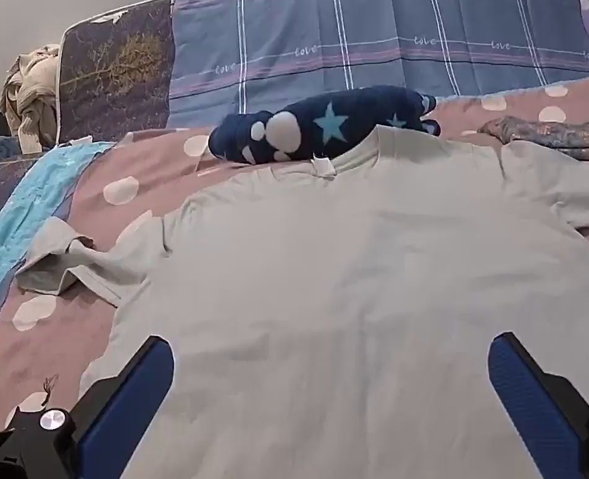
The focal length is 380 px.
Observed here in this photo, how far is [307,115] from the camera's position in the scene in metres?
0.529

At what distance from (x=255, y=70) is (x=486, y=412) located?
1.068m

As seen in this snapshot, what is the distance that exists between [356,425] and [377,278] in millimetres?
132

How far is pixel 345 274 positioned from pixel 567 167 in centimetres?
32.4

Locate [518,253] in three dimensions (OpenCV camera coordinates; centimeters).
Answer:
(19.6, 1.4, 29.2)

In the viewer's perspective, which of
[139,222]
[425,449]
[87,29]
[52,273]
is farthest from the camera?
[87,29]

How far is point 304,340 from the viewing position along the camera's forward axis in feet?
0.871

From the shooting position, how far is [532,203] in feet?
1.121

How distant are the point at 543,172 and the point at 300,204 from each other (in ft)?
0.967

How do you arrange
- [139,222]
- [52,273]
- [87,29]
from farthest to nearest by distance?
1. [87,29]
2. [139,222]
3. [52,273]

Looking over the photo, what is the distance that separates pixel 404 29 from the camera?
0.969 metres

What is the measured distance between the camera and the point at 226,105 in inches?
40.91

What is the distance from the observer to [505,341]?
0.319 feet

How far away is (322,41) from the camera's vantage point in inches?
39.69

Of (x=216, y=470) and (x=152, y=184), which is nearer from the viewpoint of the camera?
(x=216, y=470)

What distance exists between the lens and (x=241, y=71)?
3.439ft

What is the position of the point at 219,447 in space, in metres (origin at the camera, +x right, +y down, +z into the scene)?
(-0.050, 0.130, 0.210)

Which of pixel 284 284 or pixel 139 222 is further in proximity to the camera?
pixel 139 222

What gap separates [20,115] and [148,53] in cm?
55.4

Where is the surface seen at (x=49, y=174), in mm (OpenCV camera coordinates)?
(-526, -131, 678)

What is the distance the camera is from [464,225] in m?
0.345

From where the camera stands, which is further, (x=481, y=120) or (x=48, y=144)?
(x=48, y=144)

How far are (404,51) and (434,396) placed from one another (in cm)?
101.9
